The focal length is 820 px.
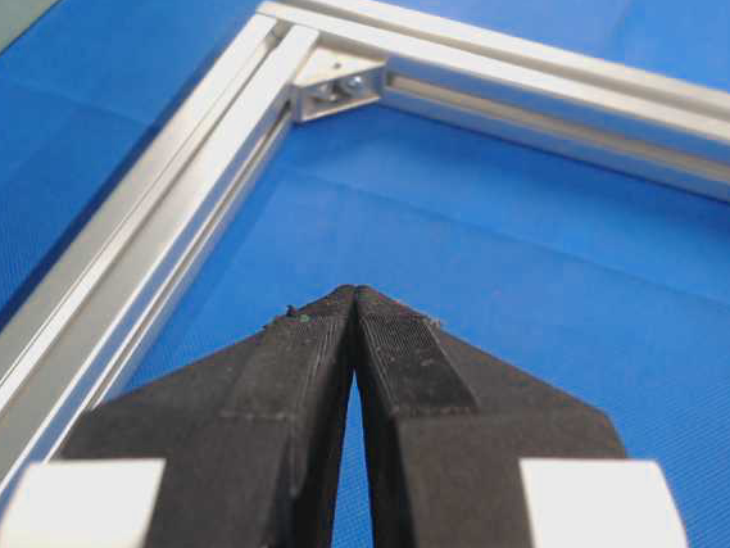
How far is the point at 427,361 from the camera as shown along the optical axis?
99 millimetres

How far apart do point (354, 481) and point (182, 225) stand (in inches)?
3.86

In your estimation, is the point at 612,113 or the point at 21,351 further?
the point at 612,113

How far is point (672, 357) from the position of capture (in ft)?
0.869

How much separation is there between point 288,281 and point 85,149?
0.102 meters

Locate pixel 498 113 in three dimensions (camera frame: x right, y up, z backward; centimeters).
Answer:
(5.2, 6.2, -31.7)

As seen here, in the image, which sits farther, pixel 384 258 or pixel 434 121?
pixel 434 121

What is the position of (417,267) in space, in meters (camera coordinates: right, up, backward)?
(0.018, 0.002, -0.282)

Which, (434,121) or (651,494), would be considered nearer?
(651,494)

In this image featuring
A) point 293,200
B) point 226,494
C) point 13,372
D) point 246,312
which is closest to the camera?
point 226,494

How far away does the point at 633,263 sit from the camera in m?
0.289

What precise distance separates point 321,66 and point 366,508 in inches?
6.80

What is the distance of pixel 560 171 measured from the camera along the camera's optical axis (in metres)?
0.317

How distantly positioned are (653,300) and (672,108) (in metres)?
0.072

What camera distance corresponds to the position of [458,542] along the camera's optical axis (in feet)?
0.206

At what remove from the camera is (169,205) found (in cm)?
26.9

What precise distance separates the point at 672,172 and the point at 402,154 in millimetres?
101

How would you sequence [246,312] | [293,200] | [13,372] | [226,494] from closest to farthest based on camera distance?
1. [226,494]
2. [13,372]
3. [246,312]
4. [293,200]

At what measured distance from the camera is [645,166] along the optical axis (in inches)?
12.12

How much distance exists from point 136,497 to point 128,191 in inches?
8.51

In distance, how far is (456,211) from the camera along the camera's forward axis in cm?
30.0

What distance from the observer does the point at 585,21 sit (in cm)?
38.4

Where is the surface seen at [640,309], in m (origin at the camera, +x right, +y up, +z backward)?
(0.093, -0.012, -0.276)
